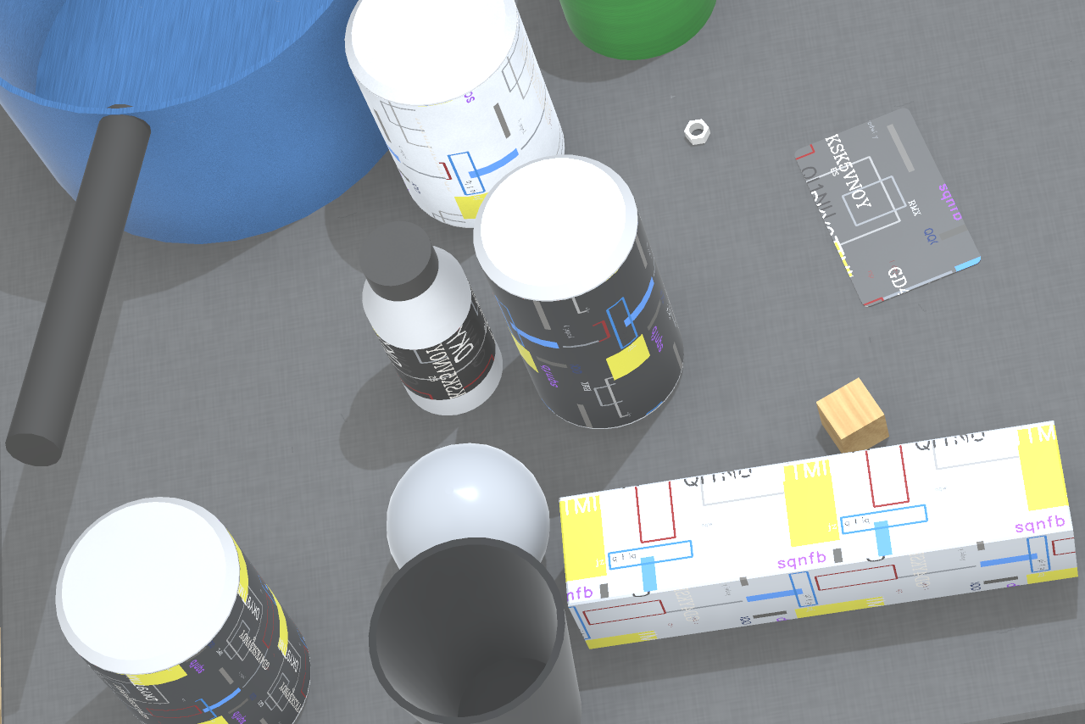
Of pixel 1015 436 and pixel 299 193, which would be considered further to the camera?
pixel 299 193

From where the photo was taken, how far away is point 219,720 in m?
1.158

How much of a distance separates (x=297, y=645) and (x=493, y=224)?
7.58 inches

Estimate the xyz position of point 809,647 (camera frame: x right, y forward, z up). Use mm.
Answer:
(107, 1172, -114)

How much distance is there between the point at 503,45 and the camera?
1206 mm

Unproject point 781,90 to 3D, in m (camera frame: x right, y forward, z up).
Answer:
(0.106, 1.297, 0.121)

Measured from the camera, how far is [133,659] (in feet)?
3.632

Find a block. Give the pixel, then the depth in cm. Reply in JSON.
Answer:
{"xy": [853, 418], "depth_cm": 119.2}

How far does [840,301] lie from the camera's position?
1.242 m

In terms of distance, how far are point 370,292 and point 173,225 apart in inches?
6.13

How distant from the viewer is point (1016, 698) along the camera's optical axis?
1.145 meters

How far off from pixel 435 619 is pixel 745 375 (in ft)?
0.592

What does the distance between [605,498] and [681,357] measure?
0.307 feet

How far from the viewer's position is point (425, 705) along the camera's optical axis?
1145mm

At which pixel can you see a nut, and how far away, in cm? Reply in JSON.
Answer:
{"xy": [694, 126], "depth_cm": 129.5}

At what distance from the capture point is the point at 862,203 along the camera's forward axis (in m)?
1.261

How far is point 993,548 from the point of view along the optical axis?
44.60 inches

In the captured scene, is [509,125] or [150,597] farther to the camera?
[509,125]
